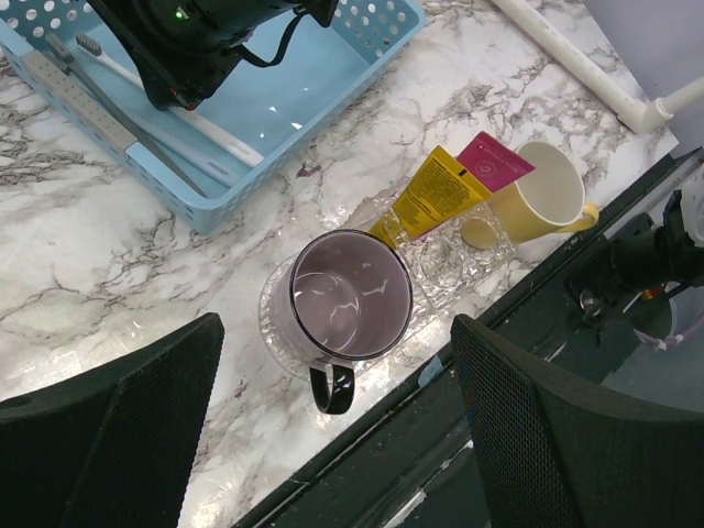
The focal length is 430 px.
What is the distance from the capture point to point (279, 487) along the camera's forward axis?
32.3cm

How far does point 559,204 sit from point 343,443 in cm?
28.6

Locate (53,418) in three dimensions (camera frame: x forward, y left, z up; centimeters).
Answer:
(6.8, 4.8, -2.4)

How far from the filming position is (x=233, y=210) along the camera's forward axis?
367mm

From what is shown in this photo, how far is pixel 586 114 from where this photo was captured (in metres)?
0.595

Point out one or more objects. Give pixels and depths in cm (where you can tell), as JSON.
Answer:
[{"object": "pink tube", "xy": [493, 163], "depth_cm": 29.9}, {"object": "purple mug", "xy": [350, 297], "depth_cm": 36.9}, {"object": "clear glass tray", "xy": [446, 264]}, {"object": "cream mug", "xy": [545, 198], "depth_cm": 40.8}, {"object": "yellow toothpaste tube", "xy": [435, 193], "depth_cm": 29.1}]

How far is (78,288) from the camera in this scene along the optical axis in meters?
0.308

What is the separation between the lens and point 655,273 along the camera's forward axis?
18.65 inches

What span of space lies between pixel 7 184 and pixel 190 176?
12.6 cm

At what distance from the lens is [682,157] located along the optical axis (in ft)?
2.209

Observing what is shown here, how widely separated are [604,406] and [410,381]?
329mm

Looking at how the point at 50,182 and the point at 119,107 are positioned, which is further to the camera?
the point at 119,107

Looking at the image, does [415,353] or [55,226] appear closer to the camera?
[55,226]

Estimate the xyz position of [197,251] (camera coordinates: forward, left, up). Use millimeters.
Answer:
(347, 127, 15)

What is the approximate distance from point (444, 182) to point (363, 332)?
0.451 ft

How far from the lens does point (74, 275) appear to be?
309 mm

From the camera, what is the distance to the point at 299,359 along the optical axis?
336 millimetres

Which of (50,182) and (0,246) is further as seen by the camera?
(50,182)
